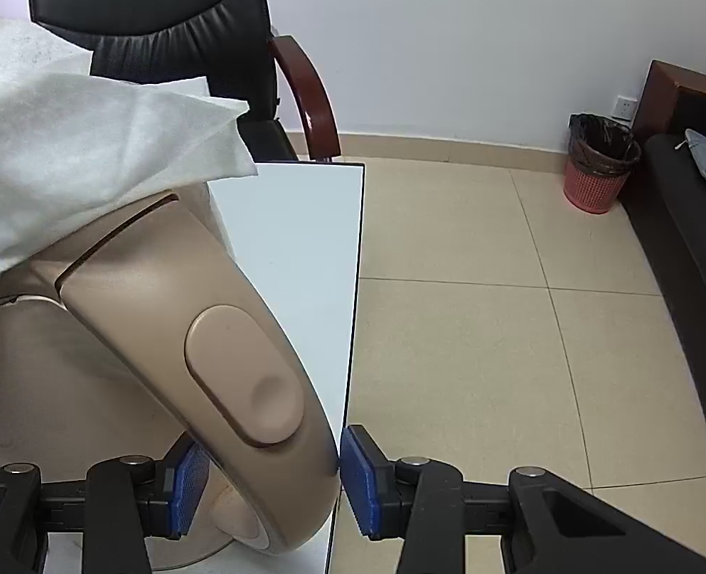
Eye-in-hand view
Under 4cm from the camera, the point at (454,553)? Nope.
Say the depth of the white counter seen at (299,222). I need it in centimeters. 47.1
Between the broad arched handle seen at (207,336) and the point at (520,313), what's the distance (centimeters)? 136.6
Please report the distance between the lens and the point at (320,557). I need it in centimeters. 27.3
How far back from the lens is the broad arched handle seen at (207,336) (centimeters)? 11.8
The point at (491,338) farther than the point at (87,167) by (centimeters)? 122.8
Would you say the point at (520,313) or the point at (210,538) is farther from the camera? point at (520,313)
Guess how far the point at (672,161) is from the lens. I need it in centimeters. 134.8
